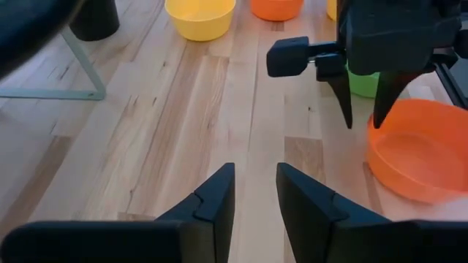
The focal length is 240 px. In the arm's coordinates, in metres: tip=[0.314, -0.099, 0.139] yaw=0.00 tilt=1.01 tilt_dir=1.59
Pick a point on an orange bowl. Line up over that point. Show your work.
Orange bowl: pixel (418, 143)
Where the gripper would land: (252, 248)
Gap right in the image ~ 0.205 m
Gap up in the image ~ 0.113 m
Image right, in the arm's axes = (cos(yaw), sin(yaw)) = (cos(0.00), sin(0.00)) = (1.000, 0.000)
Image up, in the arm's axes = (-sin(yaw), cos(yaw)) = (0.000, 1.000)
Move = gap right * image right + gap up * image up = 0.205 * (1.000, 0.000) + 0.113 * (0.000, 1.000) = (0.205, 0.113) m
Target = tip + move = (0.314, -0.099) + (0.205, 0.113) = (0.519, 0.014) m
Length of the move = sqrt(0.205**2 + 0.113**2) = 0.234 m
Lined up before moving (within 0.02 m)? 0.234 >= 0.02, so no
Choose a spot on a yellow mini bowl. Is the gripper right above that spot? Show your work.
Yellow mini bowl: pixel (186, 12)
Where the gripper would land: (252, 248)
Gap right in the image ~ -0.105 m
Gap up in the image ~ 0.390 m
Image right, in the arm's axes = (cos(yaw), sin(yaw)) = (cos(0.00), sin(0.00)) = (1.000, 0.000)
Image up, in the arm's axes = (-sin(yaw), cos(yaw)) = (0.000, 1.000)
Move = gap right * image right + gap up * image up = -0.105 * (1.000, 0.000) + 0.390 * (0.000, 1.000) = (-0.105, 0.390) m
Target = tip + move = (0.314, -0.099) + (-0.105, 0.390) = (0.209, 0.291) m
Length of the move = sqrt((-0.105)**2 + 0.390**2) = 0.404 m
Lined up (within 0.02 m)? 0.404 >= 0.02, so no
